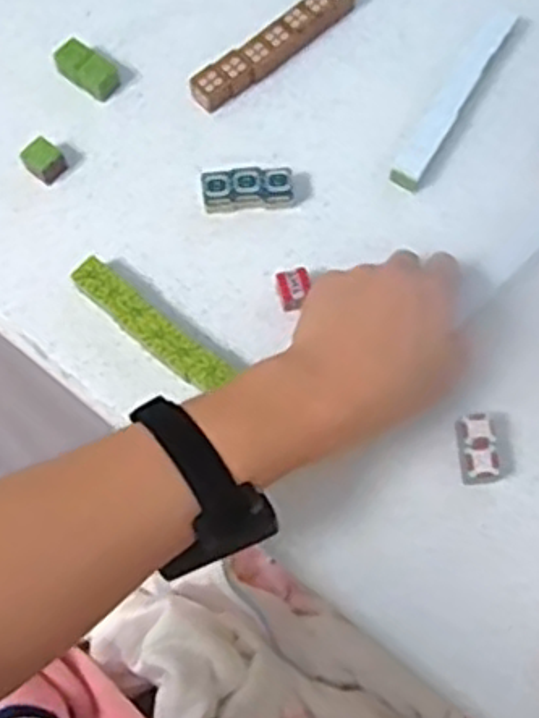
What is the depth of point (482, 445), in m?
0.56
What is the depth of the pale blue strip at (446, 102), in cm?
65.7
